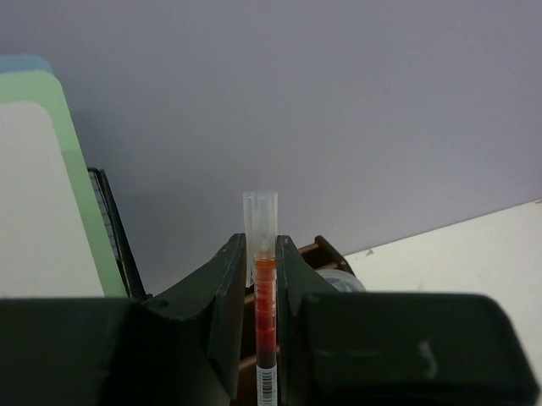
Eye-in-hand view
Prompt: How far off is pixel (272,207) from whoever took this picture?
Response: Approximately 14.5 cm

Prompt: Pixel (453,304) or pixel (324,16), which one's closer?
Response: Pixel (453,304)

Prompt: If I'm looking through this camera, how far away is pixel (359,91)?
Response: Approximately 40.3 cm

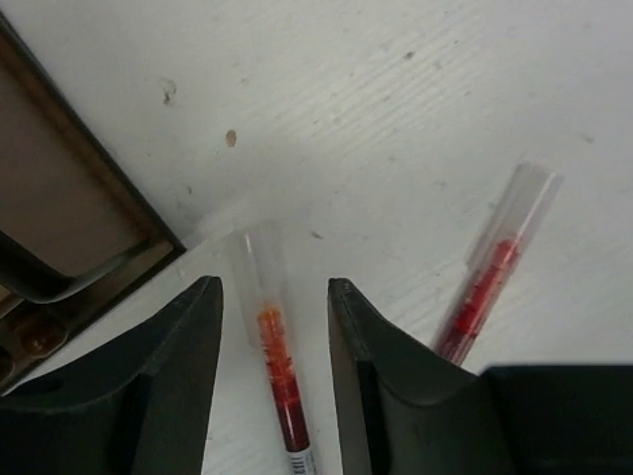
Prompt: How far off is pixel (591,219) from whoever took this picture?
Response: Approximately 20.0 cm

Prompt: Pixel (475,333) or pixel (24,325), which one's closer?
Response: Pixel (24,325)

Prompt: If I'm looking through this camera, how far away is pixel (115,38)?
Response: Approximately 18.1 cm

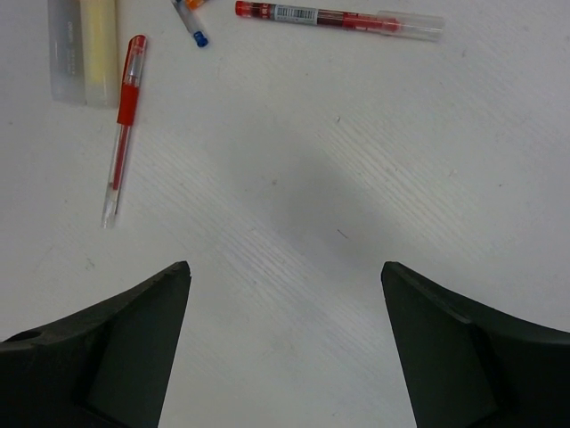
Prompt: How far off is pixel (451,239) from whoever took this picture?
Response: Approximately 25.0 cm

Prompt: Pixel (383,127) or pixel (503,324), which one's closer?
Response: Pixel (503,324)

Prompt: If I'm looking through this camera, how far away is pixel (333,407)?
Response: Approximately 27.7 cm

